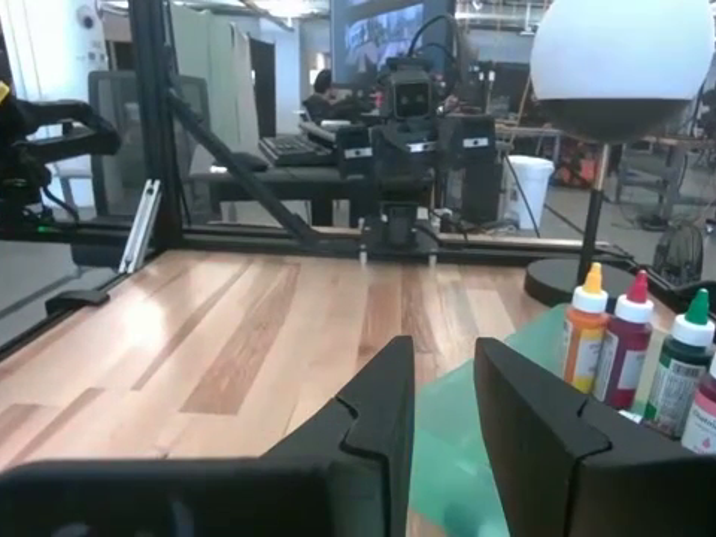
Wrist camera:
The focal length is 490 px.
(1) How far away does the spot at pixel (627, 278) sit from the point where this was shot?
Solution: It's roughly 635 millimeters from the lens.
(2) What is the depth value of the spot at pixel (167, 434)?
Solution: Its depth is about 370 millimeters.
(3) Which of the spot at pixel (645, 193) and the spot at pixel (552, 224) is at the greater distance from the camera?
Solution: The spot at pixel (645, 193) is the more distant one.
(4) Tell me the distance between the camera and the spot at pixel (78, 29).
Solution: It's 3348 millimeters away.
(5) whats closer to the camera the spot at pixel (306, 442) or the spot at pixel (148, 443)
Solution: The spot at pixel (306, 442) is closest.
